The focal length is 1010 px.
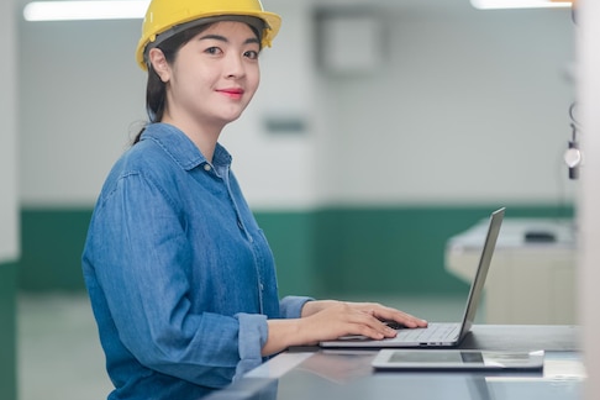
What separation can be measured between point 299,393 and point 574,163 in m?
0.86

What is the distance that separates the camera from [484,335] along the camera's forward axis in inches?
80.1

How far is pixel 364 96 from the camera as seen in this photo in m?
10.7

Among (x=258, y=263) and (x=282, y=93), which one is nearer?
(x=258, y=263)

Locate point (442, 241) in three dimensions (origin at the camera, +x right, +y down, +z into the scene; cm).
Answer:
(153, 44, 1073)

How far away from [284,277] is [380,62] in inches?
102

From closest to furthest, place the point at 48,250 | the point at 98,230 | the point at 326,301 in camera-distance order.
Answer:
the point at 98,230
the point at 326,301
the point at 48,250

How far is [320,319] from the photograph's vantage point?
1.87m

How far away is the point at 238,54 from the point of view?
77.0 inches

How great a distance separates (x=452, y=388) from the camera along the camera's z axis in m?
1.41

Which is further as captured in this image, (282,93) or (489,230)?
(282,93)

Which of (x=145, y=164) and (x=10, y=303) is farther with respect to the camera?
(x=10, y=303)

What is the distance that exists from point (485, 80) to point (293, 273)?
2926 mm

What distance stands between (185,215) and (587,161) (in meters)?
1.05

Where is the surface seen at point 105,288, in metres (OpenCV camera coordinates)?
(-0.33, 0.15, 1.73)

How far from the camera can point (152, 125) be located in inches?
77.1

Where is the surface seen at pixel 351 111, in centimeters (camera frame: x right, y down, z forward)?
(55, -95, 1077)

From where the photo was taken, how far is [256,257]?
199 cm

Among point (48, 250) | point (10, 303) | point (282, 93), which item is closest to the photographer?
point (10, 303)

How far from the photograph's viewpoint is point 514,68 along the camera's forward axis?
10.4 meters

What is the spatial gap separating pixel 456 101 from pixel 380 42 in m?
1.03

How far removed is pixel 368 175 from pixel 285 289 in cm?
196

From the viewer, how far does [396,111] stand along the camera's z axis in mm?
10685
